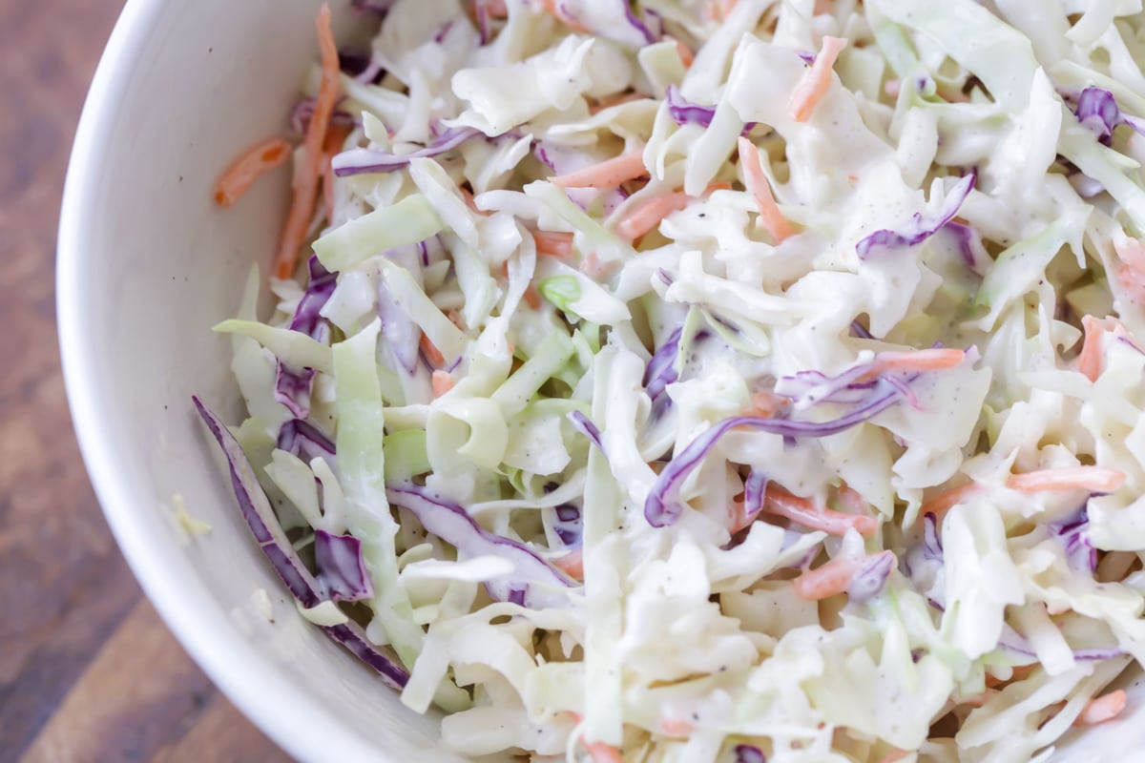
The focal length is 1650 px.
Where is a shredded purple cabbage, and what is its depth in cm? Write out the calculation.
Position in the image: (287, 552)
Opposite edges: (191, 400), (395, 688)
Size in pixels = sqrt((395 - 191)^2 + (688 - 400)^2) = 353 px
Actual size ≈ 5.1 cm
Depth = focal length * actual size / size in pixels = 1650 * 5.1 / 353 = 23.8 cm
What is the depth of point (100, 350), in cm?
22.9
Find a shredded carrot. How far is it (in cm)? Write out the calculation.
Position in the image: (1069, 480)
Opposite edges: (1007, 482), (1124, 478)
Size in pixels = sqrt((1124 - 1007)^2 + (482 - 478)^2) = 117 px
Actual size ≈ 1.7 cm
Depth = focal length * actual size / size in pixels = 1650 * 1.7 / 117 = 24.0 cm
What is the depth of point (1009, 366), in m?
0.246
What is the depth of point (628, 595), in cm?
22.9
